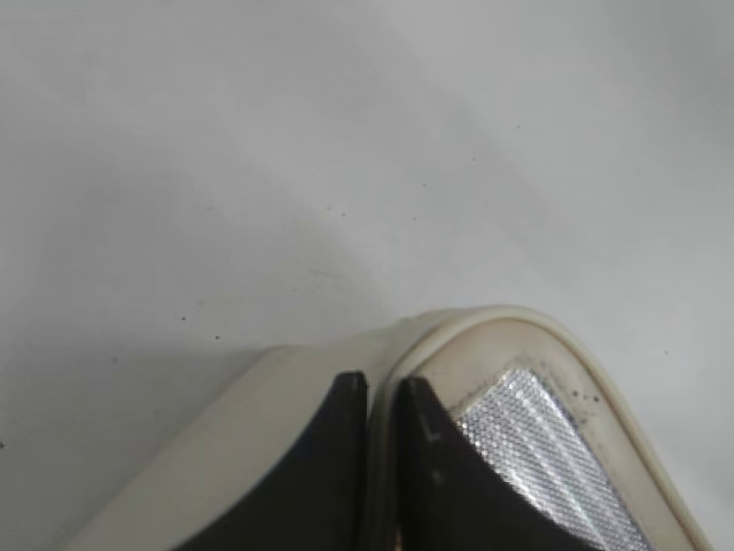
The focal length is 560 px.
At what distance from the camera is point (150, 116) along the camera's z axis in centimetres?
17.9

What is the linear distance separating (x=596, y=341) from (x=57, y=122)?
216 mm

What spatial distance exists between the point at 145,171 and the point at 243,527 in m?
0.14

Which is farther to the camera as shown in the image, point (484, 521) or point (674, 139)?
point (674, 139)

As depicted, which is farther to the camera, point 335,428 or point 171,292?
point 171,292

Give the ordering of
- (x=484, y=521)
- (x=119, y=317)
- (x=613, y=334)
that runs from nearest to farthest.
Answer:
(x=484, y=521) → (x=119, y=317) → (x=613, y=334)

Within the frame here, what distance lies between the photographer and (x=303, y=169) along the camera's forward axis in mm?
197

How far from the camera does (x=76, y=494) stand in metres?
0.16

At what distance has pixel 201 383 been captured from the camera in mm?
180

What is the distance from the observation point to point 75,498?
164 mm

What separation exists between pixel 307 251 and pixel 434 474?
125mm

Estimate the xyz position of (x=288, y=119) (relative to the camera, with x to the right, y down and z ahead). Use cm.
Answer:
(-2.9, -4.9, 19.6)

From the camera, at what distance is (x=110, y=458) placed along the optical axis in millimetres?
168

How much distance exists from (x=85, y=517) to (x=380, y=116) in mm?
161

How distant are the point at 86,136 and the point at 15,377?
2.87 inches

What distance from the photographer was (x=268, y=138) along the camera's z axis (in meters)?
0.19

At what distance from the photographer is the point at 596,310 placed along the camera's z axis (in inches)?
9.47

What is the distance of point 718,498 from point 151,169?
28.0cm

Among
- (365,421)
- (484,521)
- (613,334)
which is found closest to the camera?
(484,521)

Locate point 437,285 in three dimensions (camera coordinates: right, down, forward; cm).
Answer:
(2.6, 1.0, 21.4)

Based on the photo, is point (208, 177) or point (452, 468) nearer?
point (452, 468)

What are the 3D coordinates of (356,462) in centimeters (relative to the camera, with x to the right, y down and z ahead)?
(-0.2, 3.0, 8.5)

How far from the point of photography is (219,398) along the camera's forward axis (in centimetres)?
18.1
